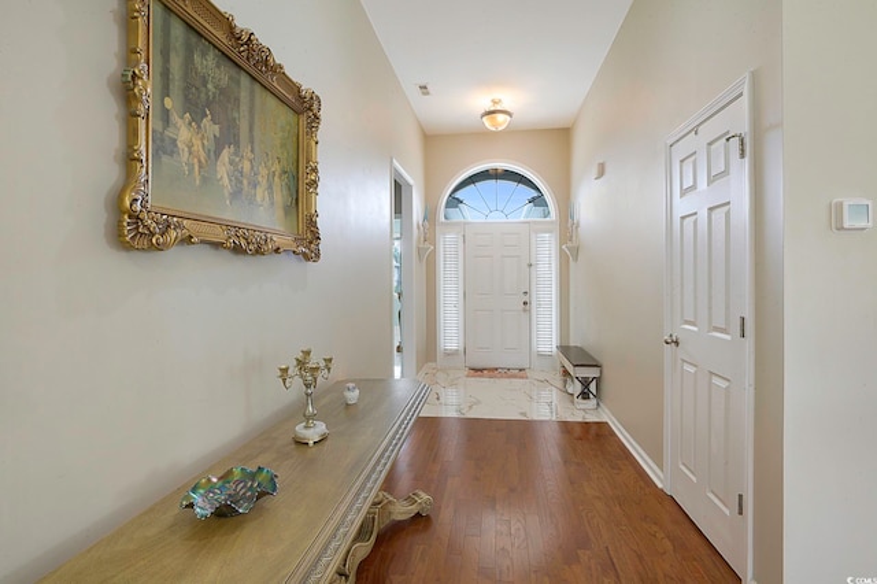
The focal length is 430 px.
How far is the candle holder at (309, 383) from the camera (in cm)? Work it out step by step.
Edge pixels: (307, 348), (301, 444)
True span ≈ 34.0 cm
Apparent span = √((307 - 301)² + (444 - 348)²) = 96 px
Depth = focal length × true span / apparent span = 430 × 34.0 / 96 = 152.3 cm
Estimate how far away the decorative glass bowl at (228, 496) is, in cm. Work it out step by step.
Edge pixels: (180, 501), (278, 483)
True span ≈ 24.5 cm
Apparent span = √((278 - 180)² + (501 - 483)²) = 100 px
Depth = focal length × true span / apparent span = 430 × 24.5 / 100 = 105.3 cm
